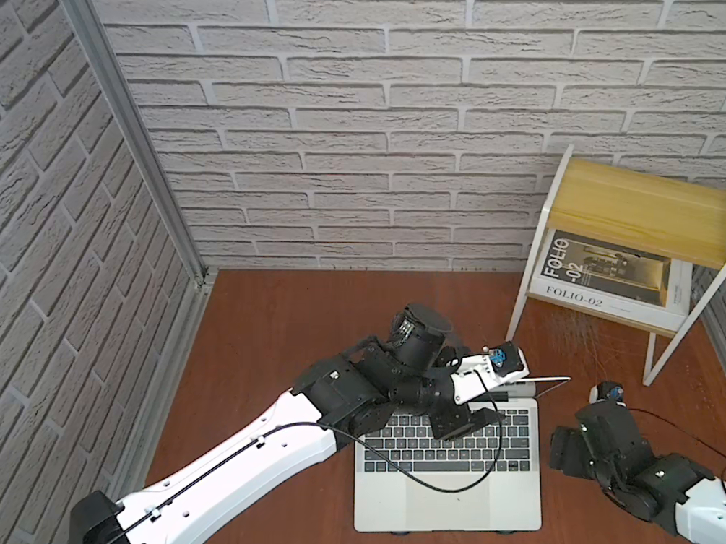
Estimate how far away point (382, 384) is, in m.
0.540
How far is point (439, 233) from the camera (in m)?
1.184
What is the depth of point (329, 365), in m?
0.522
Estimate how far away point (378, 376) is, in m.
0.542
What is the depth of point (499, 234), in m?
1.176
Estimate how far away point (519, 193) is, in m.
1.099
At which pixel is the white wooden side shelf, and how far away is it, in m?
(676, 217), 0.867 m
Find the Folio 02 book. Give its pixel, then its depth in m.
(578, 268), 0.962 m
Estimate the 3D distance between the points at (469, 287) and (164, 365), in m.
0.689
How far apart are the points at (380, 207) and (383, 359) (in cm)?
65.5
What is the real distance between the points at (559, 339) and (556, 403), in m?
0.261
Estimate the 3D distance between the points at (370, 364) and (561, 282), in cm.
51.2
